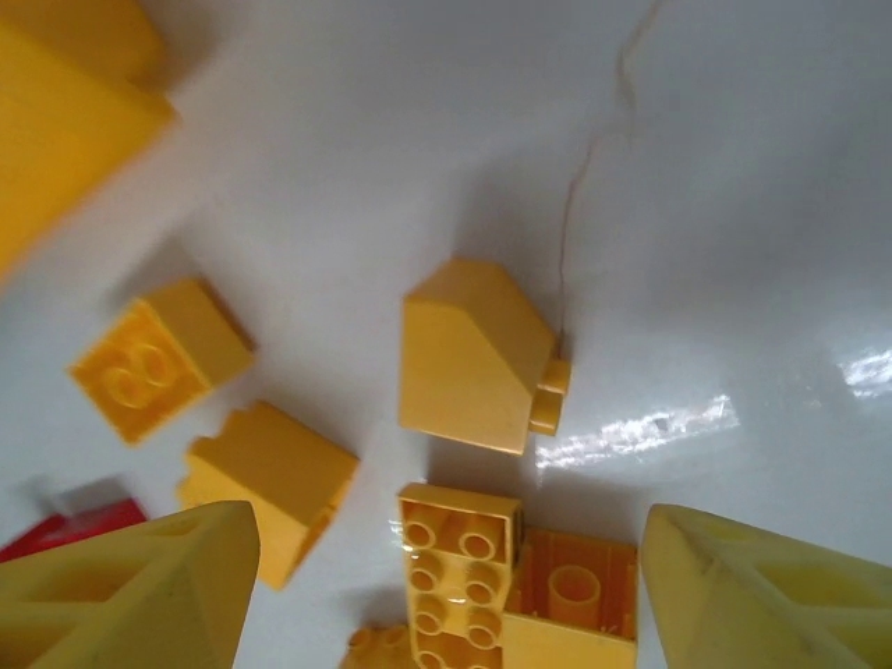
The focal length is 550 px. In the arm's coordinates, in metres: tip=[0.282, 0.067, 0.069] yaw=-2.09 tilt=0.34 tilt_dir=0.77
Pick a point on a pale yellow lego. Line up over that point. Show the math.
Pale yellow lego: pixel (484, 379)
Where the gripper would land: (489, 450)
Gap right in the picture ≈ -0.002 m
Gap up in the picture ≈ 0.016 m
Picture right, in the arm's axes = (cos(yaw), sin(yaw)) = (cos(-2.09), sin(-2.09)) = (-0.496, -0.868)
Picture up, in the arm's axes = (-sin(yaw), cos(yaw)) = (0.868, -0.496)
Move = gap right × picture right + gap up × picture up = -0.002 × (-0.496, -0.868) + 0.016 × (0.868, -0.496) = (0.015, -0.006) m
Goal = tip + move = (0.282, 0.067) + (0.015, -0.006) = (0.297, 0.061) m
Distance to move = √(0.015² + (-0.006)²) = 0.016 m
Lined up already (within 0.02 m)? 0.016 < 0.02, so yes
